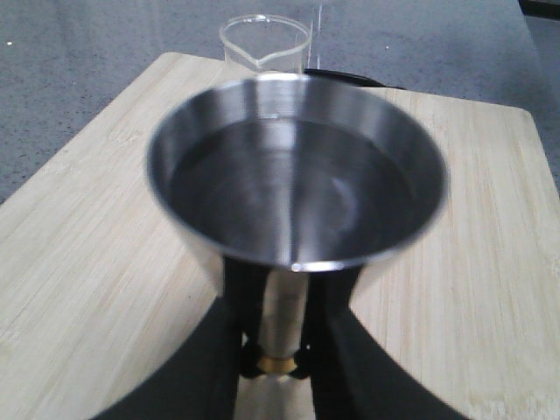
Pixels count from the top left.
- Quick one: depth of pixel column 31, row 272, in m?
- Estimated at 0.184 m.
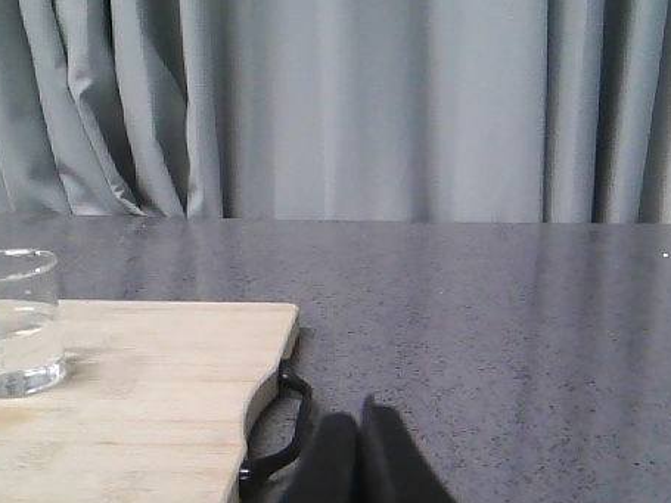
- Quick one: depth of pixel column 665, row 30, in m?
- Estimated at 0.714 m.
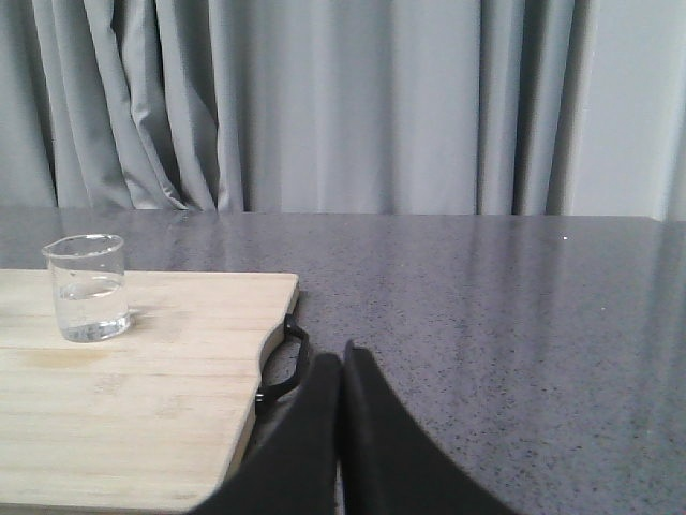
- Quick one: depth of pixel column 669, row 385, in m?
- Estimated at 0.325 m.
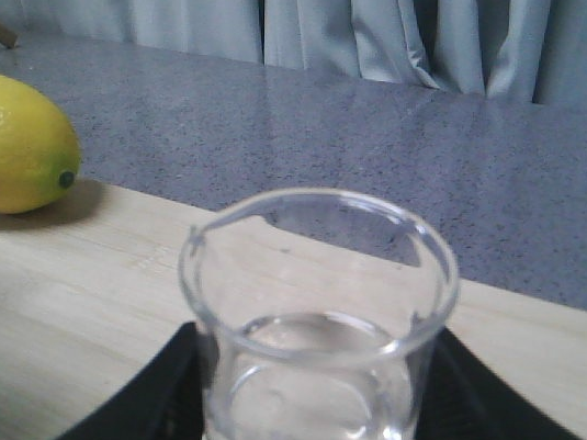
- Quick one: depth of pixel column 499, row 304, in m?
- Estimated at 0.210 m.
